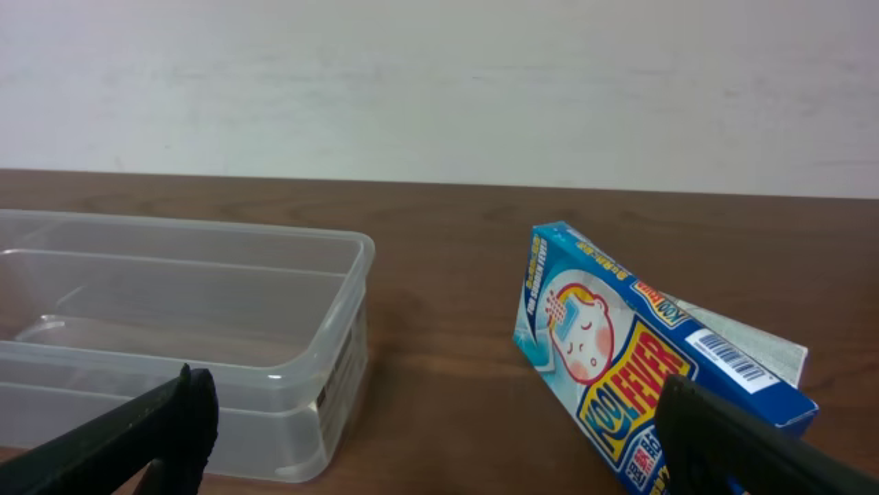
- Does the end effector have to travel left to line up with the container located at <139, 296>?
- yes
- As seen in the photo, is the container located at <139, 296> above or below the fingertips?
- above
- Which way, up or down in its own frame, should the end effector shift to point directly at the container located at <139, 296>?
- down
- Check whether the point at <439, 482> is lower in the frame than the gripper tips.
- yes
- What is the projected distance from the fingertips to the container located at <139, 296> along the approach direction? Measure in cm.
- 22.5 centimeters
